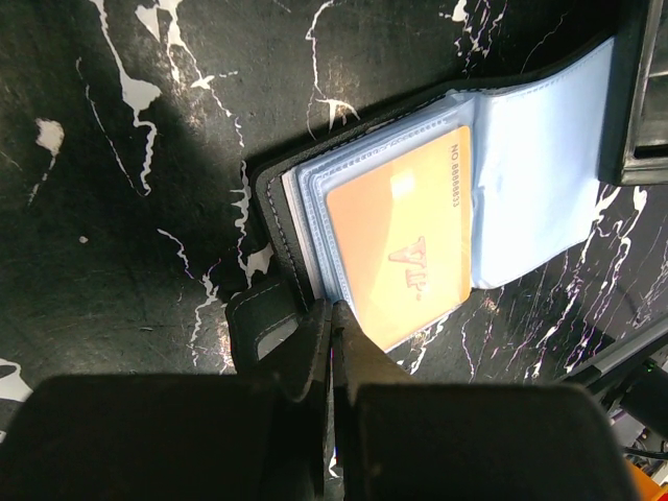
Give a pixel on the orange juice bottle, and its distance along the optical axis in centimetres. This image doesn't seem to have an orange juice bottle in it.
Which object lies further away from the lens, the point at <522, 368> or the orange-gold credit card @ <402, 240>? The farther one is the point at <522, 368>.
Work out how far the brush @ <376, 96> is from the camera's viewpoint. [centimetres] I can't tell, because I don't see any brush.
